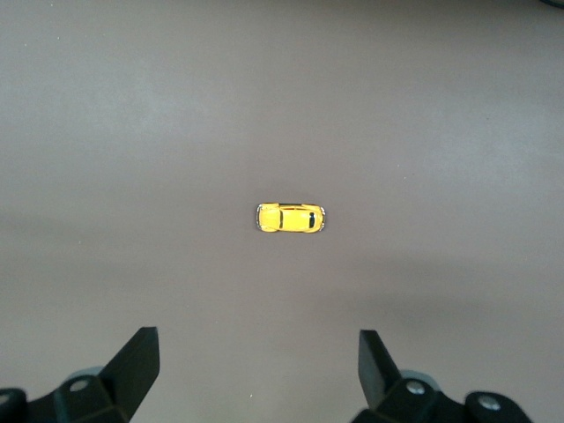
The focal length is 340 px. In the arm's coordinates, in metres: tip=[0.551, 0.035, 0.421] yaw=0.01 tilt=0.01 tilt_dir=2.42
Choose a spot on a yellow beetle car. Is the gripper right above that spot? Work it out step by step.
Yellow beetle car: at (275, 216)
Where the gripper would land: (277, 224)
Offset right in the picture ~ -0.004 m
Offset up in the picture ~ 0.012 m
Picture right, in the arm's axes = (cos(yaw), sin(yaw)) = (cos(0.01), sin(0.01)) = (1.000, 0.010)
Picture up, in the arm's axes = (-sin(yaw), cos(yaw)) = (-0.010, 1.000)
Move = offset right * picture right + offset up * picture up = -0.004 * (1.000, 0.010) + 0.012 * (-0.010, 1.000) = (-0.004, 0.012) m
New position = tip + move = (0.551, 0.035) + (-0.004, 0.012) = (0.547, 0.047) m
Length of the move = sqrt((-0.004)**2 + 0.012**2) = 0.013 m
Lined up (within 0.02 m)? 0.013 < 0.02, so yes
